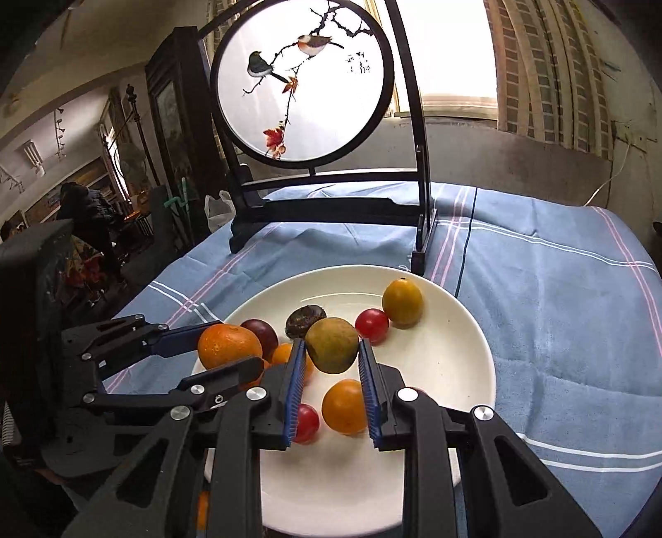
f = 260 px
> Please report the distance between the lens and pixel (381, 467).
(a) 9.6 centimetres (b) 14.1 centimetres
(b)
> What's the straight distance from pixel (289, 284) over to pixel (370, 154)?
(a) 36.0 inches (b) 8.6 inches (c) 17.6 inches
(a)
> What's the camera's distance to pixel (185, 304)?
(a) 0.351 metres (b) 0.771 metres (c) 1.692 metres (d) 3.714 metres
(a)
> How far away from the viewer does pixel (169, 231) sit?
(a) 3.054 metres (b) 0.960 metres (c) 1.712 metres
(c)
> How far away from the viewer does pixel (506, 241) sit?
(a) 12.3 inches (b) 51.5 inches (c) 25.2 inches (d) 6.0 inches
(a)
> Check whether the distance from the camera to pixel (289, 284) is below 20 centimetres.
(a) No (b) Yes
(a)
